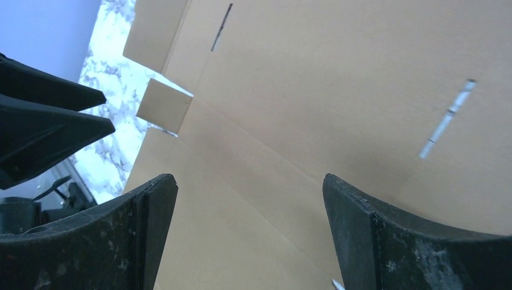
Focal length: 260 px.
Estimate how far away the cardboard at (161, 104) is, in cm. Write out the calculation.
Actual size: about 5.7 cm
Edge pixels: (143, 96), (184, 115)
Apparent size = sqrt((184 - 143)^2 + (115 - 96)^2) = 45 px
Depth = focal length * actual size / apparent size = 260 * 5.7 / 45 = 32.9 cm
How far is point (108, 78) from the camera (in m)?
0.495
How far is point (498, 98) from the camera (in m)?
0.166
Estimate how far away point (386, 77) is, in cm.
20.6
